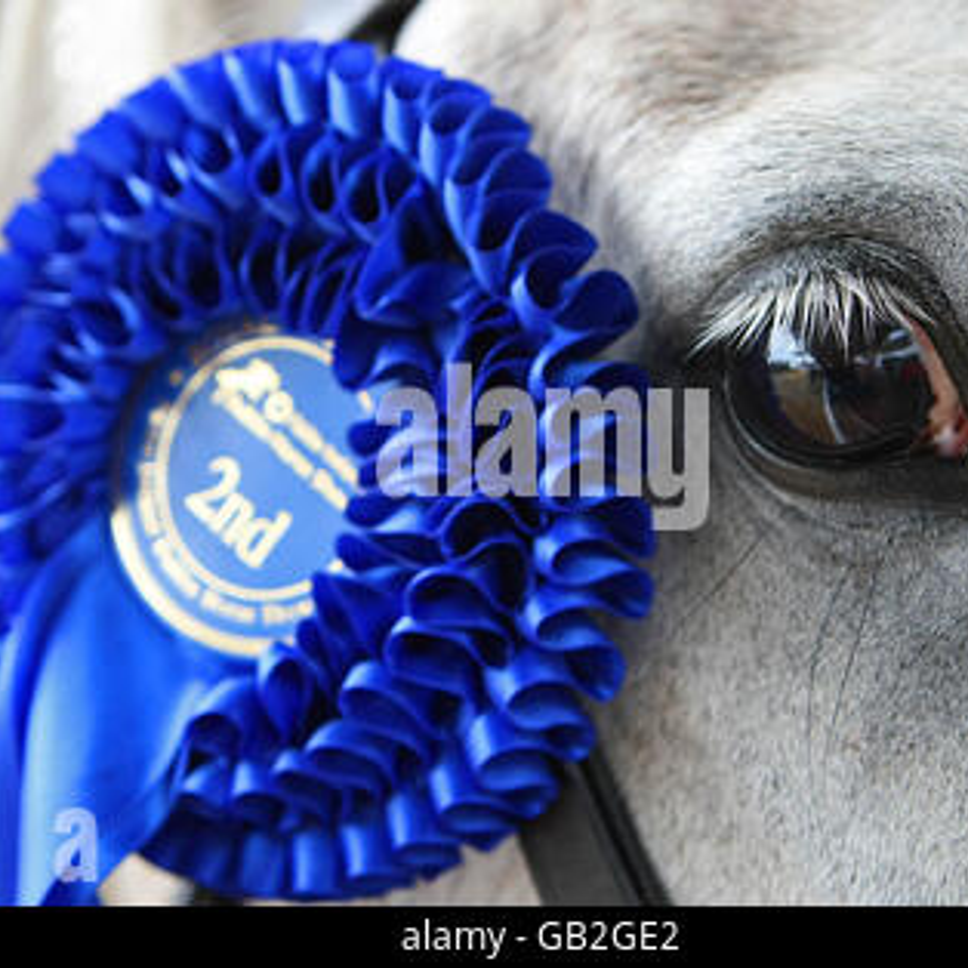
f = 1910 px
Question: How wide should I open the fingers to get around the circular badge at x=235, y=485 in centimetres?
Answer: 5.0 centimeters

